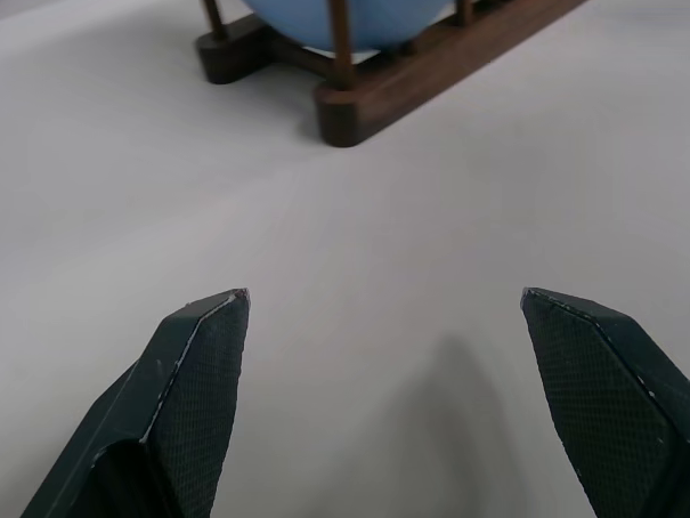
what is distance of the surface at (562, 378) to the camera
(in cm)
roughly 8.5 cm
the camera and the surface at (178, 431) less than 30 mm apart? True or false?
false
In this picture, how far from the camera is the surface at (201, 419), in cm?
roughly 7.2 cm
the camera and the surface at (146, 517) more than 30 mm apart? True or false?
true
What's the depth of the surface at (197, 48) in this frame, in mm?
roughly 224 mm
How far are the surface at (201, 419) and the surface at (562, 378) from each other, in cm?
roughly 6.6 cm
